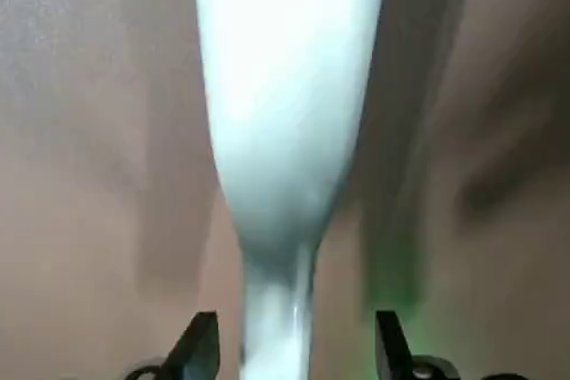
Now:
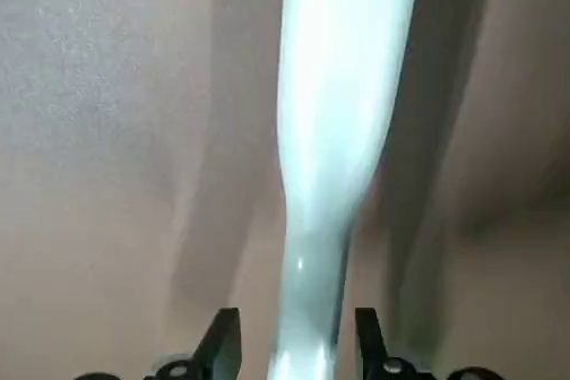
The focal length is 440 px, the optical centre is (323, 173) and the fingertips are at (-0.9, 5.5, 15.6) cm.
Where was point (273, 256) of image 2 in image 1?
[237, 242]
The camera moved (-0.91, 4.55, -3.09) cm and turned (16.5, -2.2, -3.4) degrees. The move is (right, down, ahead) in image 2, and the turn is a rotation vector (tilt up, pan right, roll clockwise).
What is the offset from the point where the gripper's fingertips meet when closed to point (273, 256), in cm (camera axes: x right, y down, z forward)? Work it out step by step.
Match in image 1: (237, 242)
Lens distortion: small
Corrected for the turn = (237, 242) rotated by (-16.5, 2.2, 3.4) degrees = (239, 375)
Disparity in y = 375 - 256 = 119 px
Pixels from centre = 375 - 173 = 202 px
Depth = (focal length * move down - pixels from centre * move ahead) / disparity = (440 * 4.55 - 202 * (-3.09)) / 119 = (2002 - (-624.18)) / 119 = 2626.18 / 119 = 22.1 cm
Right of the camera = (x - centre x) * depth / focal length = (273 - 323) * 22.1 / 440 = -2.5 cm
Down from the camera = (y - centre y) * depth / focal length = (256 - 173) * 22.1 / 440 = 4.2 cm
From the fingertips = (right, down, depth) - fingertips = (-2.5, 4.2, 22.1) - (-0.9, 5.5, 15.6) = (-1.6, -1.3, 6.5) cm
Between the fingers? no
